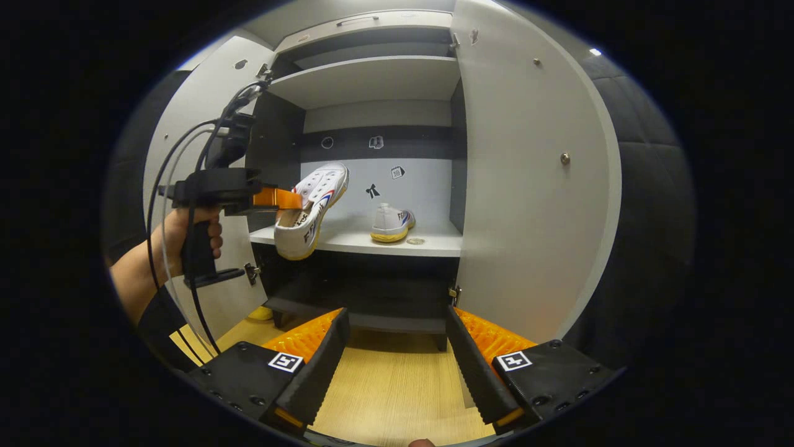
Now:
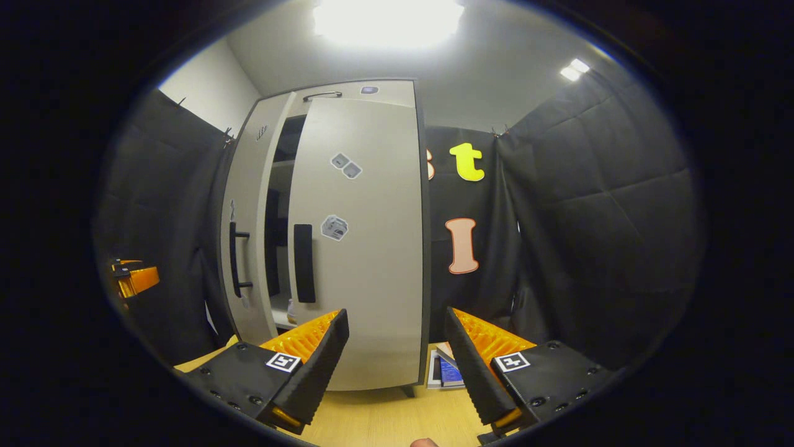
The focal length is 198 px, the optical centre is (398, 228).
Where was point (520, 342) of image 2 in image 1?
on the gripper
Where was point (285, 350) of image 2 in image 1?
on the gripper
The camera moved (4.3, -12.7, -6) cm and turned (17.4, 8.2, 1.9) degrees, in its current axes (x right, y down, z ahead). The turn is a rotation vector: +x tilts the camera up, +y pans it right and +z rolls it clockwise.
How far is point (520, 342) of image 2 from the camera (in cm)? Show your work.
Same point in image 1: it moves with the camera, so can't triangulate
Depth by eye ≈ 7.8 cm
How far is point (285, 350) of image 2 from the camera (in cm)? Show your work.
Same point in image 1: it moves with the camera, so can't triangulate
Depth by eye ≈ 7.4 cm
